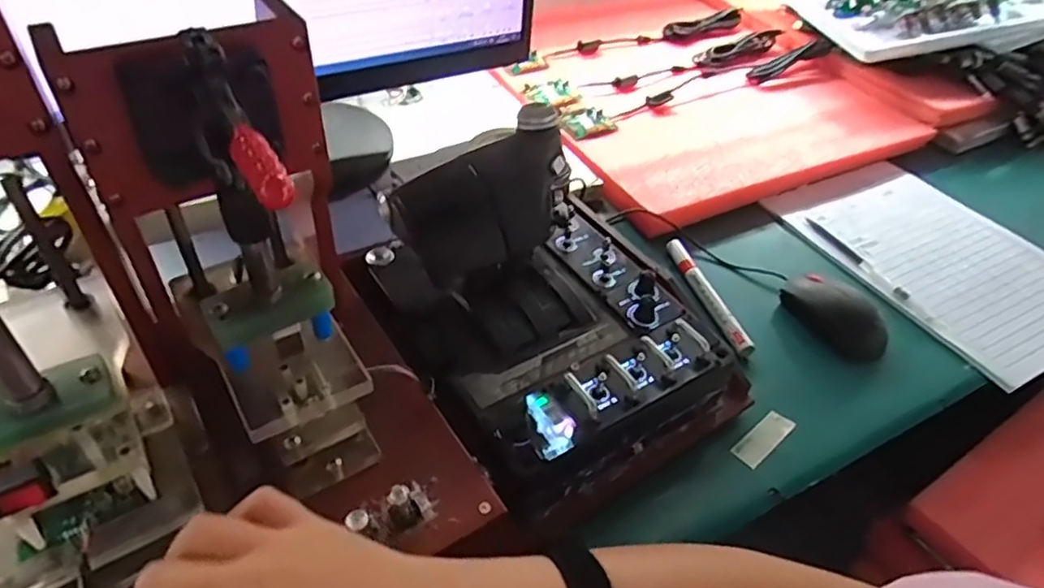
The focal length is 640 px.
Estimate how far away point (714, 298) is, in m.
0.575
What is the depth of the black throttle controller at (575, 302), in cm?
47.1
